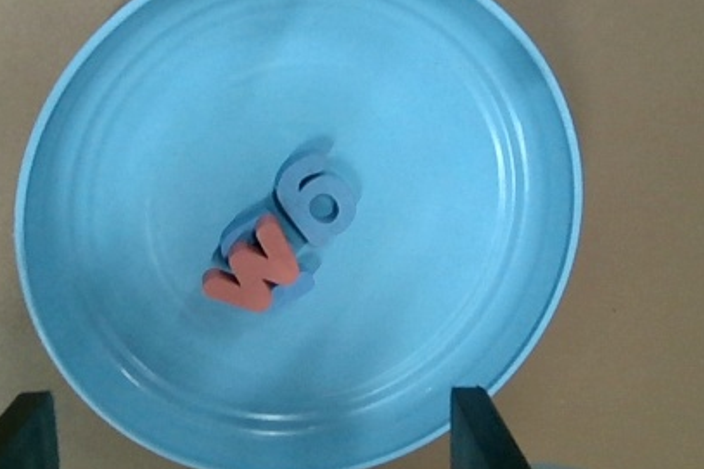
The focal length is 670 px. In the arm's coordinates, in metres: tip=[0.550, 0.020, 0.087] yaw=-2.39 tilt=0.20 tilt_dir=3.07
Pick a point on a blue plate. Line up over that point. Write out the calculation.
Blue plate: at (274, 47)
Where the gripper would land: (237, 269)
Error right in the picture: about 0.016 m
Error up in the picture: about 0.076 m
Picture right, in the arm's axes = (cos(yaw), sin(yaw)) = (cos(-2.39), sin(-2.39)) = (-0.731, -0.683)
Picture up, in the arm's axes = (-sin(yaw), cos(yaw)) = (0.683, -0.731)
Move = error right * picture right + error up * picture up = 0.016 * (-0.731, -0.683) + 0.076 * (0.683, -0.731) = (0.040, -0.066) m
New position = tip + move = (0.550, 0.020) + (0.040, -0.066) = (0.590, -0.046) m
Length of the move = sqrt(0.040^2 + (-0.066)^2) = 0.077 m
Lined up before moving (within 0.02 m)? 0.077 >= 0.02, so no
